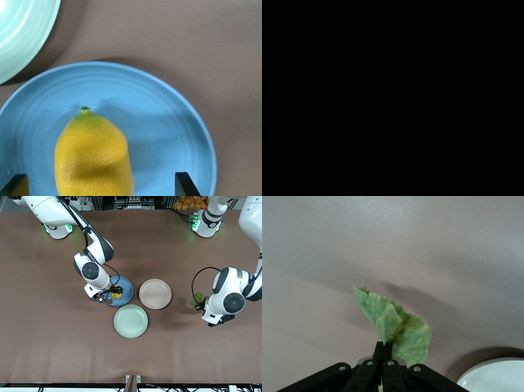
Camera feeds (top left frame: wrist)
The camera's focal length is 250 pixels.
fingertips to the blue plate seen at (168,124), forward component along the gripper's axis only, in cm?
5.0
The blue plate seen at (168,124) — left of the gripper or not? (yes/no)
no
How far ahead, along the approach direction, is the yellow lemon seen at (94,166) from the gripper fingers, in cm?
0.5
